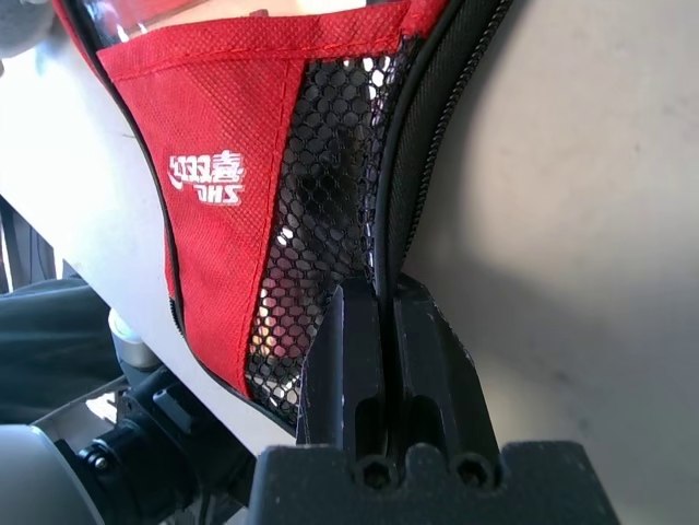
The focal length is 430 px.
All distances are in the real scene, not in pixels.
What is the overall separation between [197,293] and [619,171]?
0.136 meters

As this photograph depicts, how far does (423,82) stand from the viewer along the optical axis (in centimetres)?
9.8

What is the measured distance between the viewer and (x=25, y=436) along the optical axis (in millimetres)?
302

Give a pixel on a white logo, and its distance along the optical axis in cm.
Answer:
[209,181], 13.9 cm

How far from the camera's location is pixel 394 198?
0.105 metres

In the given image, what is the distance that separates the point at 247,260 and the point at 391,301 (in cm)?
5.3

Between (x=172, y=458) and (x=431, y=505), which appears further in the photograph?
(x=172, y=458)

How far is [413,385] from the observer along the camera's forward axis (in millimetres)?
82

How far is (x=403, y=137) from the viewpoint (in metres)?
0.101

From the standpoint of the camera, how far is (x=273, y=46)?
11.6 centimetres

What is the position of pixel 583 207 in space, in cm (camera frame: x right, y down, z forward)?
(5.5, -1.3, 9.8)

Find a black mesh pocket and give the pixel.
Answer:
(329, 197)

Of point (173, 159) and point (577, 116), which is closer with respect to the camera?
point (577, 116)

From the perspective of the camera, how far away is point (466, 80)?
10.2 cm

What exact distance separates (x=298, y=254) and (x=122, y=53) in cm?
9.7

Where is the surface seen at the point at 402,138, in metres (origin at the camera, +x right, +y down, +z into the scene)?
(0.014, -0.029, 0.101)

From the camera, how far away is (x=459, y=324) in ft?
0.409

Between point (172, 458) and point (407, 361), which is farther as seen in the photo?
point (172, 458)

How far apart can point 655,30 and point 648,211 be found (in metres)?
0.036
